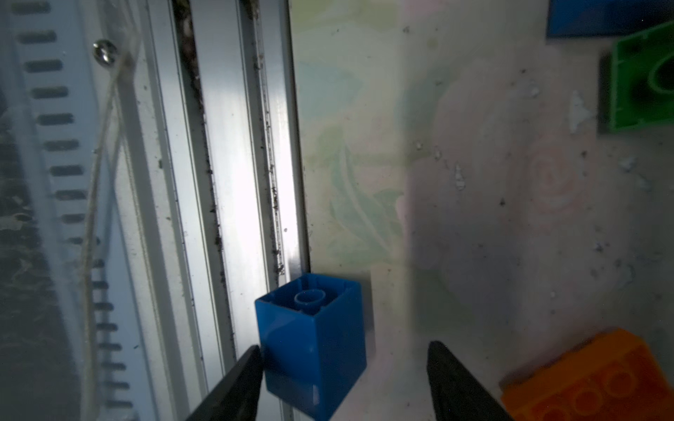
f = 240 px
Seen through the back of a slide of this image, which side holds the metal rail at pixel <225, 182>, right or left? Right
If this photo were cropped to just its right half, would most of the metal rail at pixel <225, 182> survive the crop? No
